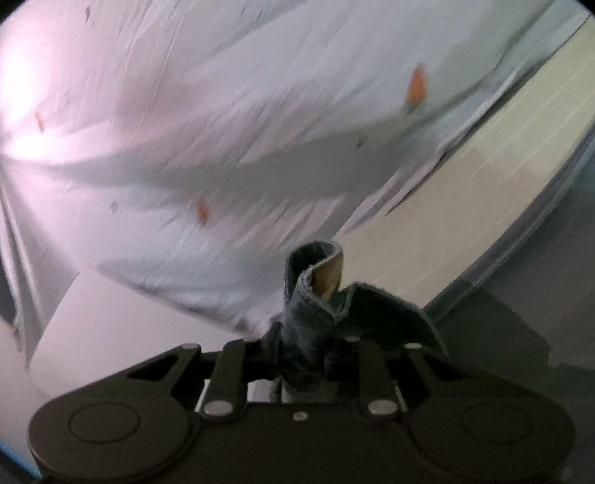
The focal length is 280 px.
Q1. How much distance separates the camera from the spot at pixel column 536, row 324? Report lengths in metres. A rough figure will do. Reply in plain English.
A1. Measured from the camera, the spot at pixel column 536, row 324 is 0.14 m away.

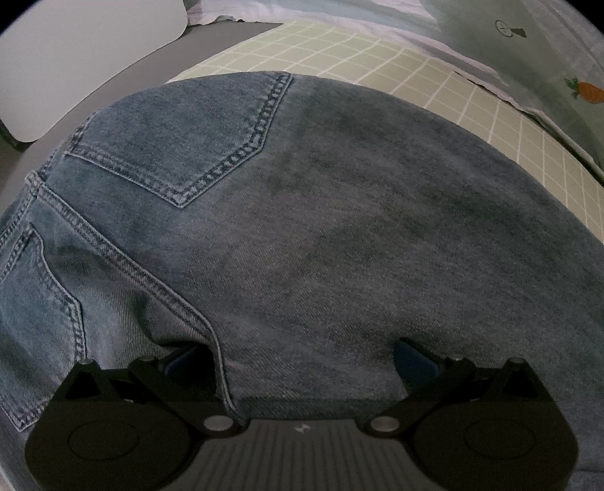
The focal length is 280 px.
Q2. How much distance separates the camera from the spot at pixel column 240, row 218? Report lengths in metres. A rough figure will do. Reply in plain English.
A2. Measured from the camera, the spot at pixel column 240, row 218 is 0.16 m away.

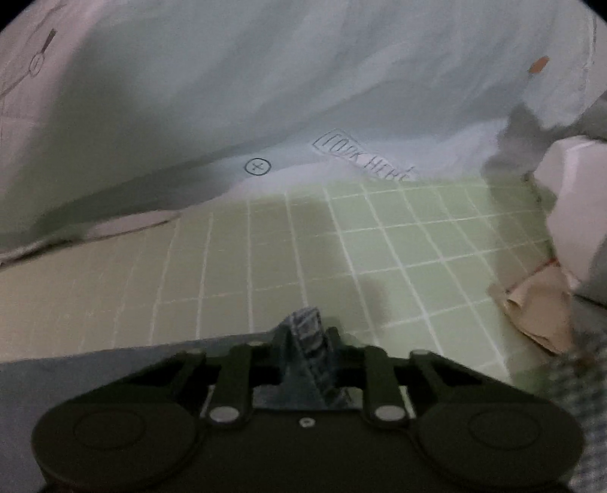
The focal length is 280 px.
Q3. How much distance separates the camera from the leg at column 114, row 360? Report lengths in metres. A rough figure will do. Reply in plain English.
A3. Measured from the camera, the leg at column 114, row 360 is 0.14 m away.

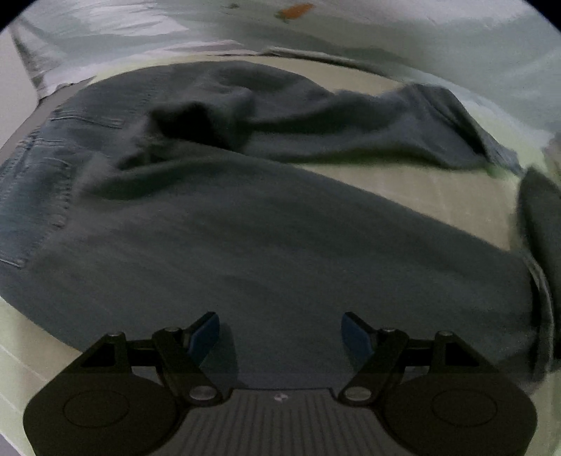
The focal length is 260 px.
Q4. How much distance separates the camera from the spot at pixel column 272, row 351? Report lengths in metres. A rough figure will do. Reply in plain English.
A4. Measured from the camera, the spot at pixel column 272, row 351 is 0.17 m away.

